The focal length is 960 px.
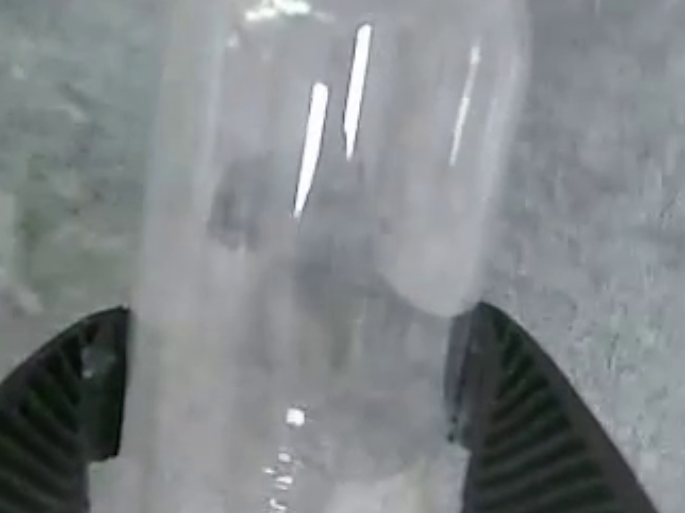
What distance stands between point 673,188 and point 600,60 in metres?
0.043

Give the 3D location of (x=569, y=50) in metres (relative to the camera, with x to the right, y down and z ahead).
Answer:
(0.059, -0.054, 0.248)

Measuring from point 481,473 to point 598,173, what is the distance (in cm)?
16.7

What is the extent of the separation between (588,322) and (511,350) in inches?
5.75

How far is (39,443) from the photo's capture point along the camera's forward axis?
0.341 ft

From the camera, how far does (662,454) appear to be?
280 mm

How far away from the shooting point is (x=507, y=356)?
12.5 centimetres

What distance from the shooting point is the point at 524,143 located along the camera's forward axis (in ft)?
0.816

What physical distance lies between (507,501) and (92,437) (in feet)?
0.152

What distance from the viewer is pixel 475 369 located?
4.90 inches

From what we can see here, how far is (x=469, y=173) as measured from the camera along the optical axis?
241mm

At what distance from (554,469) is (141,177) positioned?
136mm

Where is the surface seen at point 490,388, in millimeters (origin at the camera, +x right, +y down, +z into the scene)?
(18, 16, 119)

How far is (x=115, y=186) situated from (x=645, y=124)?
0.467 ft

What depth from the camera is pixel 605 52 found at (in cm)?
25.2

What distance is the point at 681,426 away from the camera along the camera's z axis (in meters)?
0.281

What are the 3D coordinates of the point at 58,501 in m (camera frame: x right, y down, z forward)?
(-0.029, 0.024, 0.098)

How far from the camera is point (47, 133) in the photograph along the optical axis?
0.207 meters
